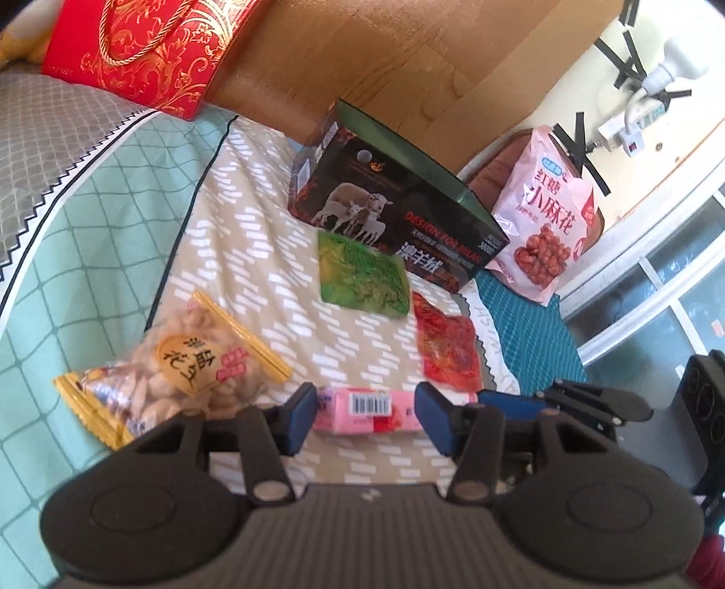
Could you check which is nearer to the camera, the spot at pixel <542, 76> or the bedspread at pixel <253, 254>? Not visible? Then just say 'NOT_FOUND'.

The bedspread at pixel <253, 254>.

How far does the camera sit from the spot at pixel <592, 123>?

About 407 mm.

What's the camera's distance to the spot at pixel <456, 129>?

About 410 mm.

